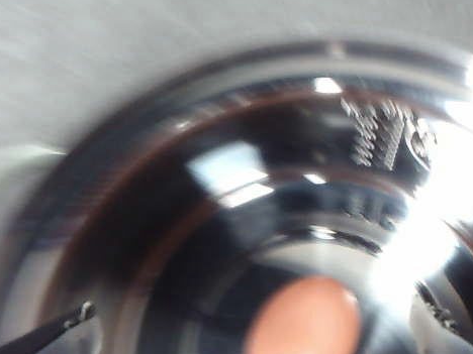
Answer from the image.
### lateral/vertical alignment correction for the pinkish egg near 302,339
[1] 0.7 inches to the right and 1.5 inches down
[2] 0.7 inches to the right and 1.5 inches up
[1] 0.7 inches to the right and 1.5 inches down

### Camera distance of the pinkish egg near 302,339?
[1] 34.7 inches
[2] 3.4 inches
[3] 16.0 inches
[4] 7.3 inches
[4] 7.3 inches

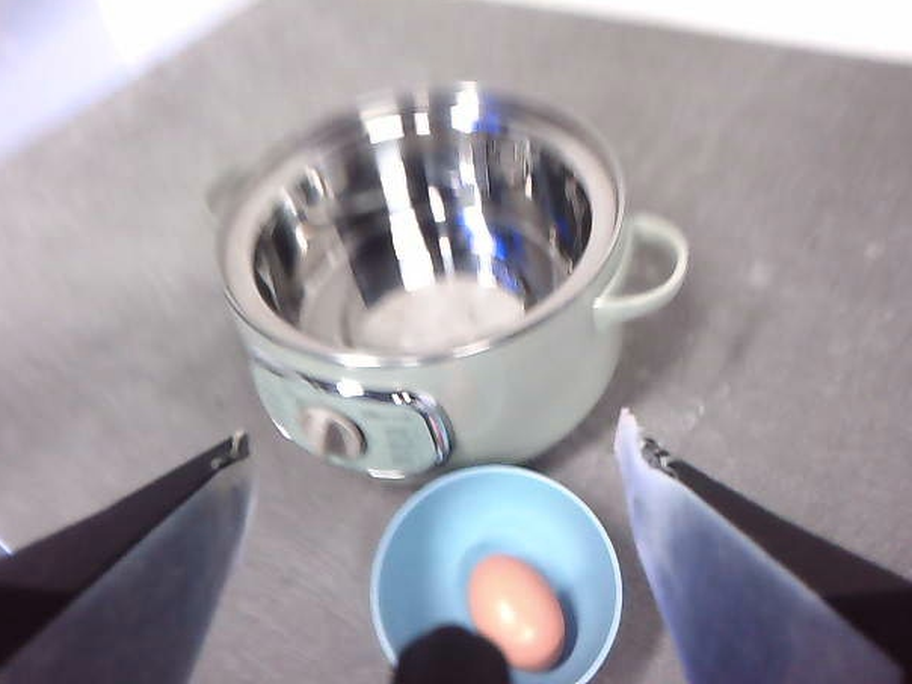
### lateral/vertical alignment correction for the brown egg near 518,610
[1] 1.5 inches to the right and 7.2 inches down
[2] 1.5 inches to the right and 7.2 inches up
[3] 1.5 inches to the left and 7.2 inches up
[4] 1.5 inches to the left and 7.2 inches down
[1] 1.5 inches to the right and 7.2 inches down

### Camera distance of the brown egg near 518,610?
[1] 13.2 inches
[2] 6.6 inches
[1] 13.2 inches

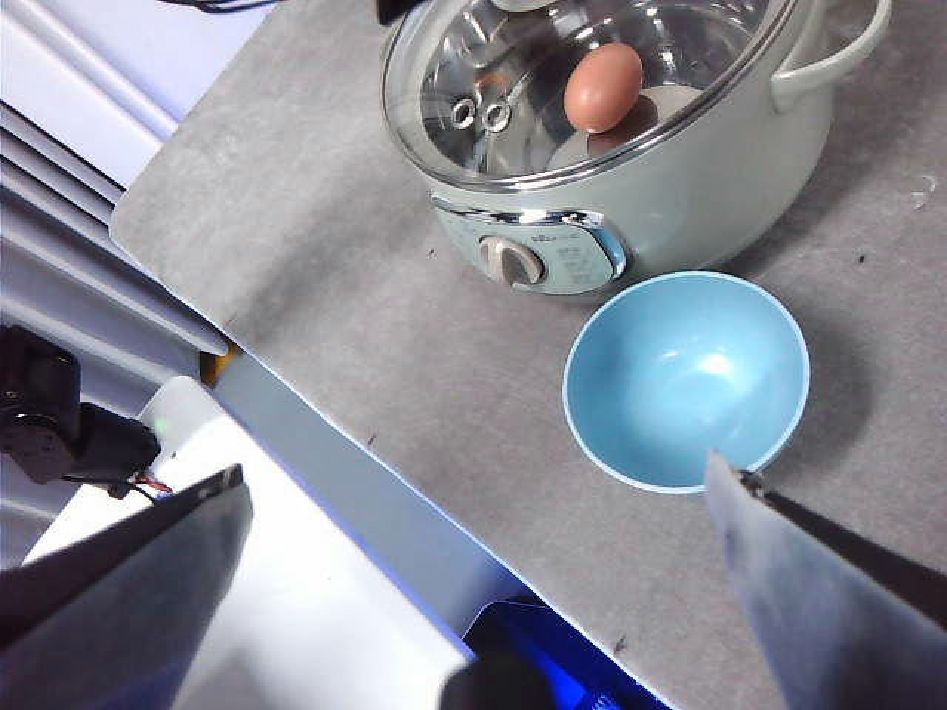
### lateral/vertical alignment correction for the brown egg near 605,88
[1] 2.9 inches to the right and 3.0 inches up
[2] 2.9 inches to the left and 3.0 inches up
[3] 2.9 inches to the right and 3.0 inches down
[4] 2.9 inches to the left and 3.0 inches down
[1] 2.9 inches to the right and 3.0 inches up

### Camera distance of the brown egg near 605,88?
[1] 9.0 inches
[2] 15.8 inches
[2] 15.8 inches

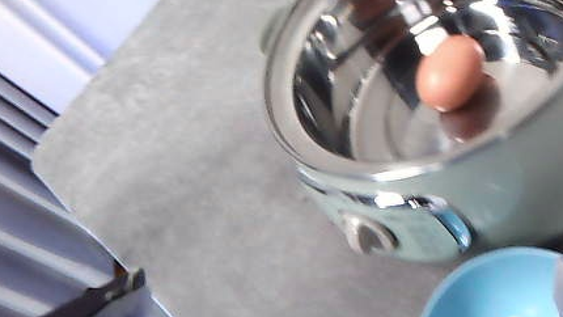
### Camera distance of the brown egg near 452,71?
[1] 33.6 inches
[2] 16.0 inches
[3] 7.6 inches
[2] 16.0 inches

